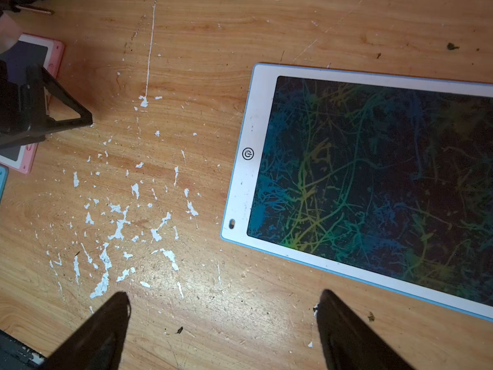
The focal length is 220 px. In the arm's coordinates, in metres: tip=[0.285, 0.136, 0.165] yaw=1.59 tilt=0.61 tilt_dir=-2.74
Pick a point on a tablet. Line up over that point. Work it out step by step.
Tablet: pixel (386, 183)
Going straight down, the gripper lands at: (260, 243)
Gap right in the picture ≈ 0.120 m
Gap up in the picture ≈ 0.059 m
Picture right, in the arm's axes = (cos(yaw), sin(yaw)) = (cos(1.59), sin(1.59)) = (-0.019, 1.000)
Picture up, in the arm's axes = (-sin(yaw), cos(yaw)) = (-1.000, -0.019)
Move = gap right * picture right + gap up * picture up = 0.120 * (-0.019, 1.000) + 0.059 * (-1.000, -0.019) = (-0.061, 0.119) m
Target = tip + move = (0.285, 0.136) + (-0.061, 0.119) = (0.224, 0.255) m
Distance to move = sqrt((-0.061)^2 + 0.119^2) = 0.134 m
Lined up to begin with (within 0.02 m)? 0.134 >= 0.02, so no
